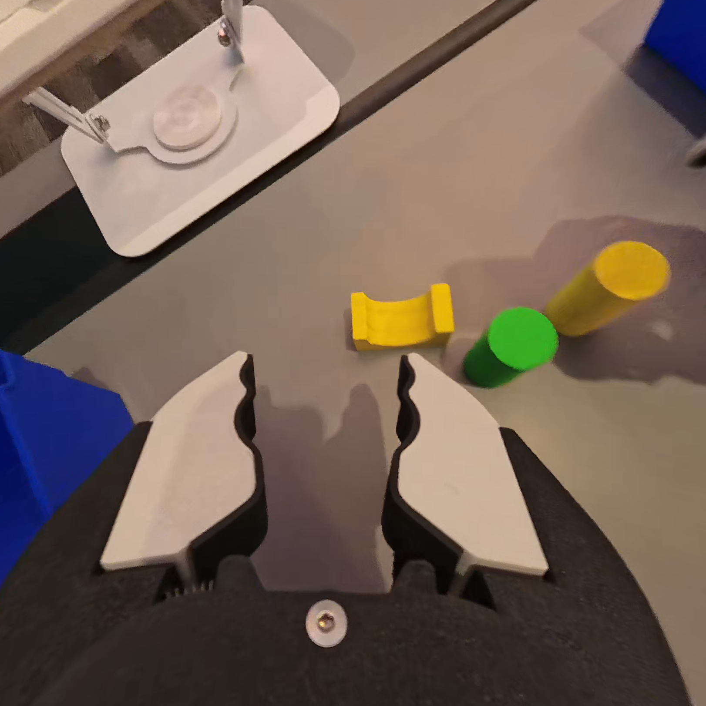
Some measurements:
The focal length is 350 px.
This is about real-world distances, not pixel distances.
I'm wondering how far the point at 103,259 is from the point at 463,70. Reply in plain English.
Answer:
distance from the point at 463,70 to the point at 103,259 is roughly 328 mm
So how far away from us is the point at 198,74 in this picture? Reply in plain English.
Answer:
As far as I can tell, the point at 198,74 is 317 mm from the camera.
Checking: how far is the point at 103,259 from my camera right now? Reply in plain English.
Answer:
From where the picture was taken, the point at 103,259 is about 288 mm away.
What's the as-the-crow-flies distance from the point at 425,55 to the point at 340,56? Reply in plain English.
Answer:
Taking depth into account, the point at 425,55 and the point at 340,56 are 71 mm apart.
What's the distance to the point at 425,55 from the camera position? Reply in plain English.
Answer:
The photo places the point at 425,55 at a depth of 305 mm.
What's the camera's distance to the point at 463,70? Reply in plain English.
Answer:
The camera is separated from the point at 463,70 by 297 mm.
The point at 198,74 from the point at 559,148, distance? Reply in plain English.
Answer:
The actual distance between the point at 198,74 and the point at 559,148 is close to 302 mm.
